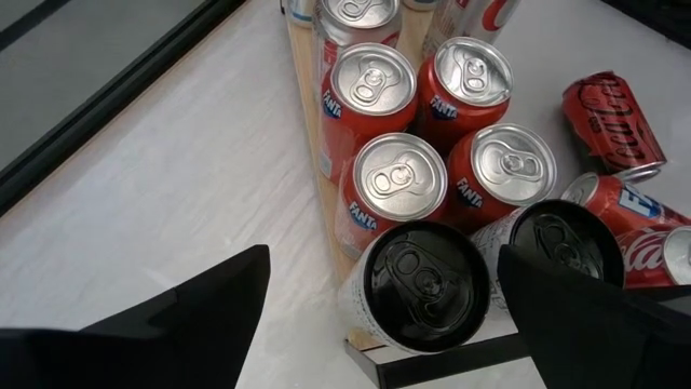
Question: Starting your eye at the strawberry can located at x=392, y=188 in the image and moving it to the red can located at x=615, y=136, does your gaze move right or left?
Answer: Right.

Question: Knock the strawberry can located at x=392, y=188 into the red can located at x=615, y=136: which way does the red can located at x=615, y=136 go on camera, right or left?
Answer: Right.

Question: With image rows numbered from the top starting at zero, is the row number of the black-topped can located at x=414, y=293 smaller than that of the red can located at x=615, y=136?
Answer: No.

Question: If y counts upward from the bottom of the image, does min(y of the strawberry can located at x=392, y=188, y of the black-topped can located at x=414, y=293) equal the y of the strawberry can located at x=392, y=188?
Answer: No.

